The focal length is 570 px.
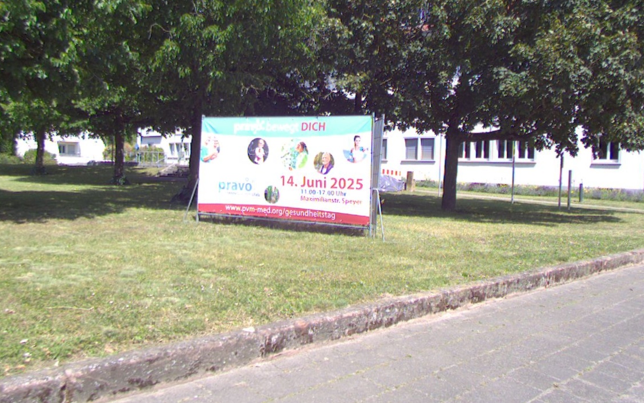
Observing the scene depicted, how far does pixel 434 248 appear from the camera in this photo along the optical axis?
828 cm

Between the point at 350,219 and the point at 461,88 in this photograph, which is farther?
the point at 461,88

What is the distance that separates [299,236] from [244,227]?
146 centimetres

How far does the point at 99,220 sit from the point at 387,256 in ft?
19.1

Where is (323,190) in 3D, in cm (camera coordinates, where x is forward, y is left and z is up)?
(969, -2, 19)

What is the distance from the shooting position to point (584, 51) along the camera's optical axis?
12.8 m

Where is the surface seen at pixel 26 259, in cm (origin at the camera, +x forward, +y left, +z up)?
(613, 329, -62)

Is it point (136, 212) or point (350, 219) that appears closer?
point (350, 219)

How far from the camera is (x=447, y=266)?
6.94 metres

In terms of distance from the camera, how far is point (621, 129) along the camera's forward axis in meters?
17.4

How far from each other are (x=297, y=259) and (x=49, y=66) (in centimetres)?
596

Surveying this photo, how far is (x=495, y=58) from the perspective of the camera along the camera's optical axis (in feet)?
51.7

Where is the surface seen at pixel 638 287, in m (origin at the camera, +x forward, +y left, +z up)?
(7.62, -3.99, -1.04)

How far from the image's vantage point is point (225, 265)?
21.0 feet

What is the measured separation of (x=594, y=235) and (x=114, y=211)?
31.6ft

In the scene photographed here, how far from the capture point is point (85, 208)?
12.5 m

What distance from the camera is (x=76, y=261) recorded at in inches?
246

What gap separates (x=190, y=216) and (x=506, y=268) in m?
6.52

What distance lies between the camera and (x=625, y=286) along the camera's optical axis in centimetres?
767

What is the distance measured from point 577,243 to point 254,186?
5404 mm

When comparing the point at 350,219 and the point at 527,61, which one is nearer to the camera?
the point at 350,219

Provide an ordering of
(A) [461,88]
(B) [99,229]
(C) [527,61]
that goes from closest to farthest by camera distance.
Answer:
(B) [99,229] < (C) [527,61] < (A) [461,88]

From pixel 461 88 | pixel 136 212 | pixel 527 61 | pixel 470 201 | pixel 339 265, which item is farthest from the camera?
pixel 470 201
